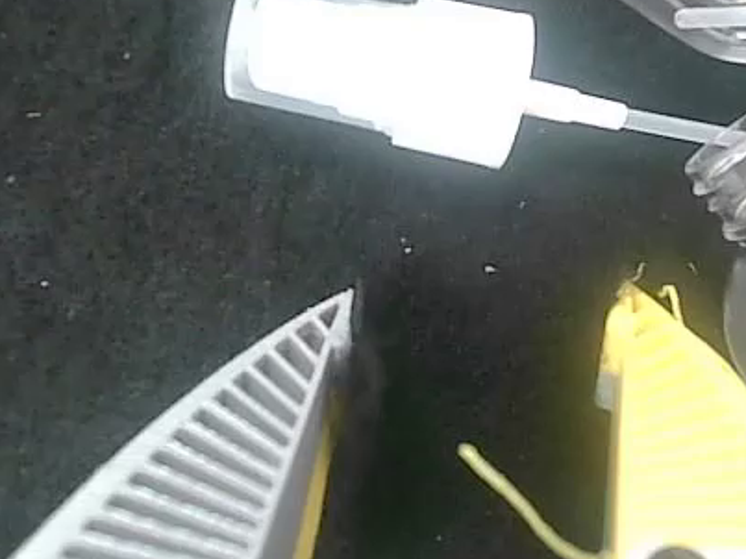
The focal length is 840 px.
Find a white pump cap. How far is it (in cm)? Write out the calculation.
Pixel: (430, 71)
Edge pixels: (229, 39), (526, 94)
Size in the image = √((526 - 229)² + (94 - 39)²) = 302 px
Real size ≈ 5.0 cm
Distance from the camera = focal length × real size / size in the image = 840 × 5.0 / 302 = 13.9 cm
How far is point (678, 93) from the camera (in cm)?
15.2
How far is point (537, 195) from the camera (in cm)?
15.1
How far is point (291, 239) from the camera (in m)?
0.146
